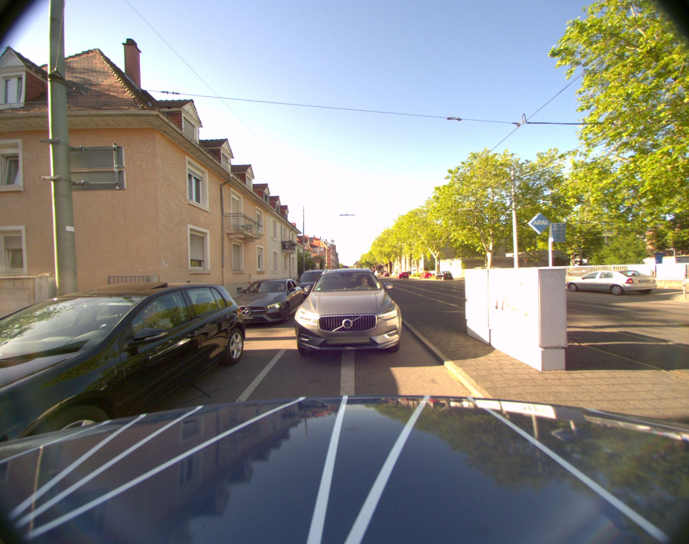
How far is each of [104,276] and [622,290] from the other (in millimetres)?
25020

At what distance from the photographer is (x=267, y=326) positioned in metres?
7.06

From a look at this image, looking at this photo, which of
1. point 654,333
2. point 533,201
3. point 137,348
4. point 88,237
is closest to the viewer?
point 137,348

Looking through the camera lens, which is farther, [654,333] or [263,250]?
[263,250]

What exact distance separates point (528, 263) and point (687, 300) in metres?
36.4

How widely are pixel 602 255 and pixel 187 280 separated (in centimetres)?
3574

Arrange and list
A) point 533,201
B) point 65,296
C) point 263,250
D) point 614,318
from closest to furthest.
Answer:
point 65,296
point 614,318
point 263,250
point 533,201

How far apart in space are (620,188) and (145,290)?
2291 cm

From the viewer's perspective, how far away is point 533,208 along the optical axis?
90.4 ft

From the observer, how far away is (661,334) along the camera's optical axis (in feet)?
17.6

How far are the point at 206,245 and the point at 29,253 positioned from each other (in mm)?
5923

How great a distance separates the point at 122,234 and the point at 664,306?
70.4ft

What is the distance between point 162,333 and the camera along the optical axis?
2972mm

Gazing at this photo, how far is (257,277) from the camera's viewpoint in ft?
63.8

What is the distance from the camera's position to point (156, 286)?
9252 millimetres

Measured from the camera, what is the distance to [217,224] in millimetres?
13527

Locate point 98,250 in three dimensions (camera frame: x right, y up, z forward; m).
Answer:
(-9.44, 0.94, 9.23)

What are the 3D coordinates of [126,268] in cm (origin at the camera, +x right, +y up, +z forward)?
(-839, 24, 926)

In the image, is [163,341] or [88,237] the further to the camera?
[88,237]

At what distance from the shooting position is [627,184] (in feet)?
40.7

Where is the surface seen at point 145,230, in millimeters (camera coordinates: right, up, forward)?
(-7603, 1676, 9189)

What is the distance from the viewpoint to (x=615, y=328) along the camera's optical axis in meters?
5.95

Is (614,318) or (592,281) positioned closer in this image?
(614,318)
